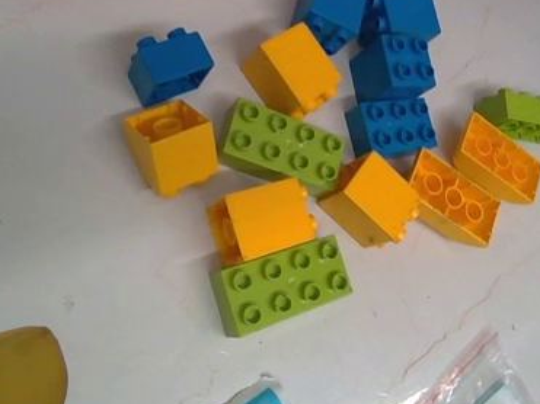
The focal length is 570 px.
Q: Depth estimate for the yellow lego at x=171, y=137, please. In inches, please. Reply in plain English.
A: From the look of it, the yellow lego at x=171, y=137 is 10.1 inches from the camera.
Q: Depth estimate for the blue brick at x=171, y=67, please. In inches, please. Reply in plain English.
A: From the look of it, the blue brick at x=171, y=67 is 10.5 inches from the camera.
Q: Depth estimate for the green lego at x=261, y=292, please. In inches, please. Reply in plain English.
A: From the look of it, the green lego at x=261, y=292 is 10.5 inches from the camera.
Q: Whats the length of the green lego at x=261, y=292
In inches, please. Reply in plain English.
A: Based on the photo, the length of the green lego at x=261, y=292 is estimated at 2.5 inches.
